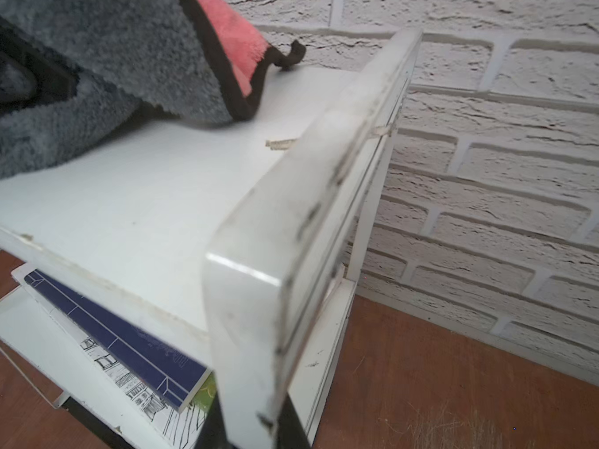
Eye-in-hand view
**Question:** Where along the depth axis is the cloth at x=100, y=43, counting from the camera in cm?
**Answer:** 8.9 cm

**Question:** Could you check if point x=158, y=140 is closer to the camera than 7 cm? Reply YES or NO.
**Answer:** NO

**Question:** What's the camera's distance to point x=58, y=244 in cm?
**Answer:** 7.3 cm

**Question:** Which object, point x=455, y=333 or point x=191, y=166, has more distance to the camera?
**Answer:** point x=455, y=333

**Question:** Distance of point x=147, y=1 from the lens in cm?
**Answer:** 9.1 cm

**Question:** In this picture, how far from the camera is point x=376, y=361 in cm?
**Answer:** 43.2 cm

